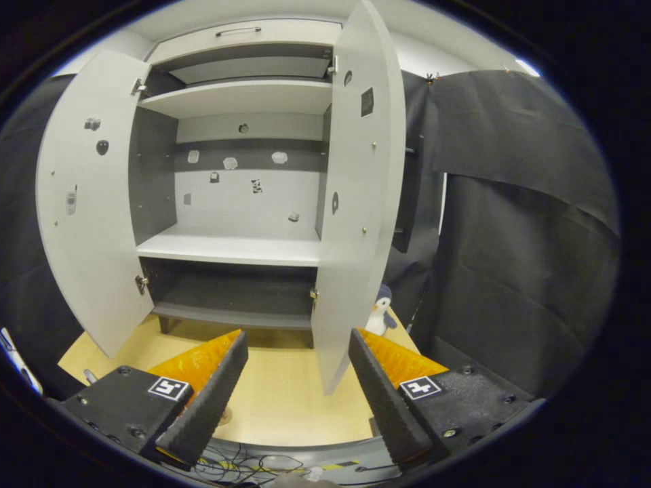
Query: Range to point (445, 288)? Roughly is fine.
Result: I'd estimate 87 centimetres.
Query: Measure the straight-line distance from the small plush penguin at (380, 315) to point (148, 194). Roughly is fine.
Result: About 78 centimetres, straight-line.
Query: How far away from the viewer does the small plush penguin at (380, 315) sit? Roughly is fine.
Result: The small plush penguin at (380, 315) sits about 61 centimetres away.
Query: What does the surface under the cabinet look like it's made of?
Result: Light-coloured wood or wood laminate
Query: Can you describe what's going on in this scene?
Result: A two-fingered gripper is facing a pale cabinet whose two doors are standing open, showing bare shelves inside. The cabinet sits on a light wooden surface with a stuffed toy beside it, and dark sheets hang around the area. Some loose cables are visible at the bottom of the view.
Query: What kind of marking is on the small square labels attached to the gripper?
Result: Each label has a blocky black-and-white pattern, like a fiducial marker.
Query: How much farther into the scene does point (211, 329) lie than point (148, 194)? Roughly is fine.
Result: 16 centimetres more distance.
